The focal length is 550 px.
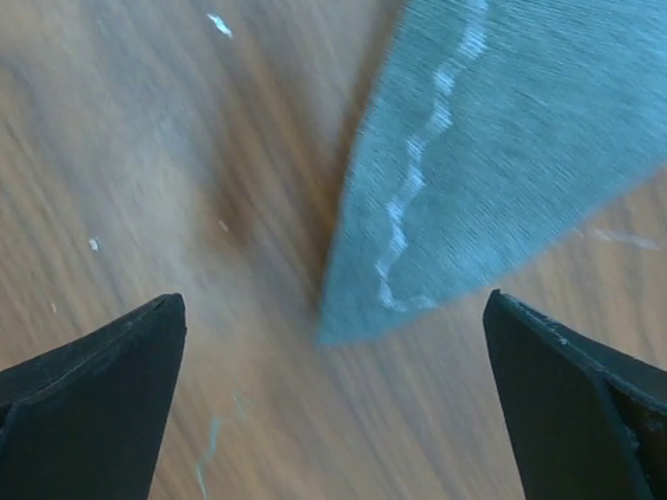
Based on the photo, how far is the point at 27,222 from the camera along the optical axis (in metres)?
0.193

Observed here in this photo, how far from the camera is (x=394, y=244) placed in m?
0.181

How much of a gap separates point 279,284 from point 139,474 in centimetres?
9.8

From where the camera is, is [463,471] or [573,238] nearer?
[573,238]

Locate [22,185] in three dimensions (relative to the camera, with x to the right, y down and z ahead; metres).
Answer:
(-0.107, -0.022, 0.188)

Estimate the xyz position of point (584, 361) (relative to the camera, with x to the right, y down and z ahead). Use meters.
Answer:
(0.044, 0.019, 0.095)

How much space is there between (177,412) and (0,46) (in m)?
0.145

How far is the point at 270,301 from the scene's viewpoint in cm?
20.6

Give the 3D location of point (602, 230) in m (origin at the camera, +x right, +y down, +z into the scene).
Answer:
(0.100, -0.007, 0.203)

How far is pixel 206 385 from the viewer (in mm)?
217

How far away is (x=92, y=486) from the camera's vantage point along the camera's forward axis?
0.307 feet

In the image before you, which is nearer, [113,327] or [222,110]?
[113,327]

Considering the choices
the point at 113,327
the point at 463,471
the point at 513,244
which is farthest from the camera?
the point at 463,471

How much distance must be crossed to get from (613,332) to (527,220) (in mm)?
77

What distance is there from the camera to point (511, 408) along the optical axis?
0.127m

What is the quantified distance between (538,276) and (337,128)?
3.72 inches

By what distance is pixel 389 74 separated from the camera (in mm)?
153

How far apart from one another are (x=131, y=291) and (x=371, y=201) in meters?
0.096

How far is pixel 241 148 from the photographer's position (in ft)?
0.616

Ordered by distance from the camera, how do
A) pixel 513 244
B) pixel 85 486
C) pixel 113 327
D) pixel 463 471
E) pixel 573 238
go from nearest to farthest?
pixel 85 486 < pixel 113 327 < pixel 513 244 < pixel 573 238 < pixel 463 471

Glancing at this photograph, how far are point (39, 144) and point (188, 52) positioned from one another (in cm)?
6.0

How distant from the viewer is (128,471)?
0.108 m

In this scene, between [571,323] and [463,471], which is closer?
[571,323]
